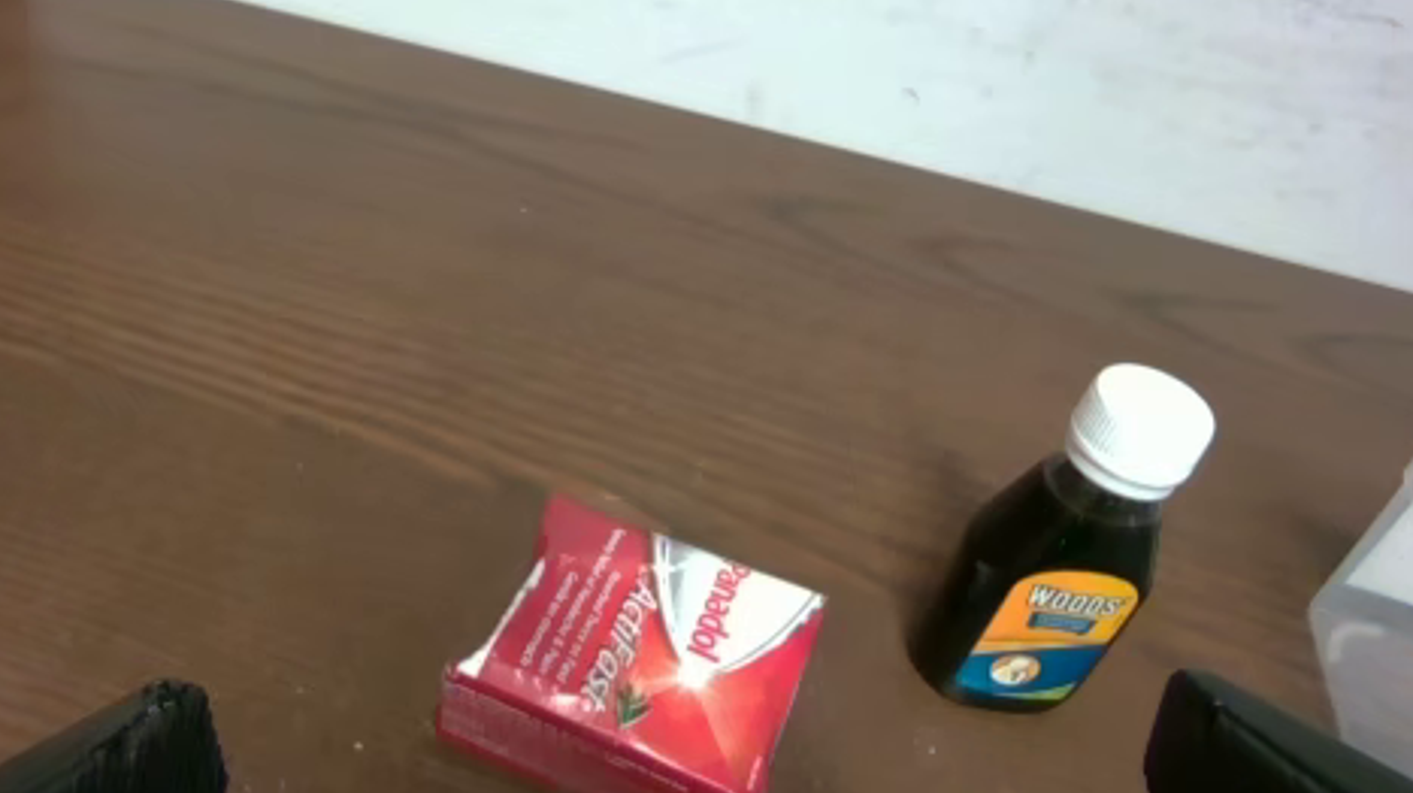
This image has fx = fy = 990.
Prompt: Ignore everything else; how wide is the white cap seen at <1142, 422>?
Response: 3.0 cm, roughly.

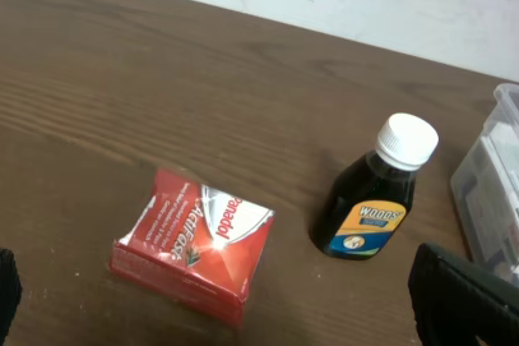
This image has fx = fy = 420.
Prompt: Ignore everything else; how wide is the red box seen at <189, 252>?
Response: 7.4 cm, roughly.

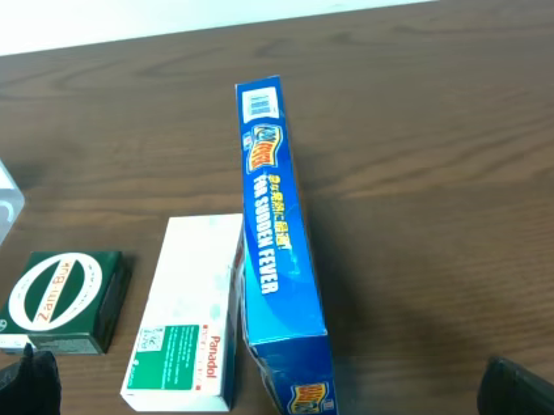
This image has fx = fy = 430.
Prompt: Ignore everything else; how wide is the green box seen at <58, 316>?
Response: 6.5 cm, roughly.

